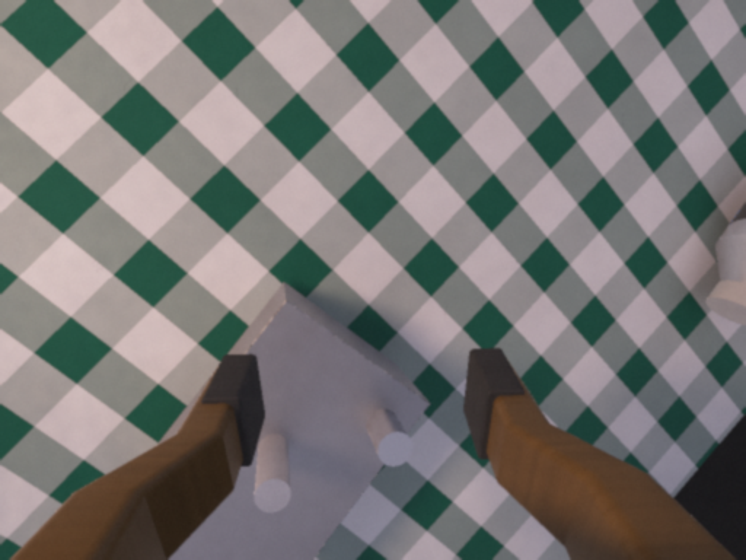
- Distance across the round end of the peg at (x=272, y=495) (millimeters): 12 mm
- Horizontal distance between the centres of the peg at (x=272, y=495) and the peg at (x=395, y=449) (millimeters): 47 mm
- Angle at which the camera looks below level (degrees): 75°
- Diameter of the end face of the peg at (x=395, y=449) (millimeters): 14 mm
